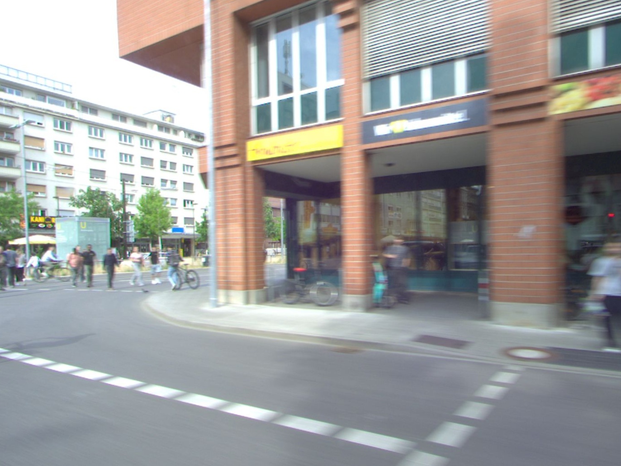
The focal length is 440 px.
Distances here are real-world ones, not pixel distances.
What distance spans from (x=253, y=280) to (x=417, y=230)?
5204mm

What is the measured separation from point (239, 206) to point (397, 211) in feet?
16.5

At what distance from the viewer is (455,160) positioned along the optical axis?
1154cm

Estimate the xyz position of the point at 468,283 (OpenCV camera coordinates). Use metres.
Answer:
(4.63, 1.41, 12.58)

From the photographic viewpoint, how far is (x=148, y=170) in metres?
69.3

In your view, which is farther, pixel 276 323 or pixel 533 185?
pixel 276 323

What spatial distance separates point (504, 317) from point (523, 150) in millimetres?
3029

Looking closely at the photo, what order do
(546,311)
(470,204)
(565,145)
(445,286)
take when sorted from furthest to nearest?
(470,204), (445,286), (565,145), (546,311)

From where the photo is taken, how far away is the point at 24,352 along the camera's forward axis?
7419mm

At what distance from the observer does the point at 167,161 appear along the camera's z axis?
7229 centimetres

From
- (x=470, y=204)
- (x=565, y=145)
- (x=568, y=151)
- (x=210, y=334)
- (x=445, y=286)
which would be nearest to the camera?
(x=210, y=334)

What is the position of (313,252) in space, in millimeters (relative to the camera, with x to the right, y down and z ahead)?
(130, 670, 15836)

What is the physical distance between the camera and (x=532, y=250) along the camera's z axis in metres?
7.87

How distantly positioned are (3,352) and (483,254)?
1111 cm

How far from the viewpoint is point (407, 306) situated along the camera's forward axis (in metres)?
10.8

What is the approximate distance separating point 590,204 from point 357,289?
641cm

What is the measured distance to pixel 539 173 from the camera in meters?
7.85

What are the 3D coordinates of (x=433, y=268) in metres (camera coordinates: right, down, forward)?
(3.78, 1.05, 13.27)

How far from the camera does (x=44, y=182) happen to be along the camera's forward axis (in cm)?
5760

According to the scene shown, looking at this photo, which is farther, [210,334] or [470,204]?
[470,204]

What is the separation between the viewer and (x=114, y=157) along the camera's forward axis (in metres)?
65.2

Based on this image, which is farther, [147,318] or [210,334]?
[147,318]

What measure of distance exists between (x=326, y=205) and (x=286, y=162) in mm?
4049
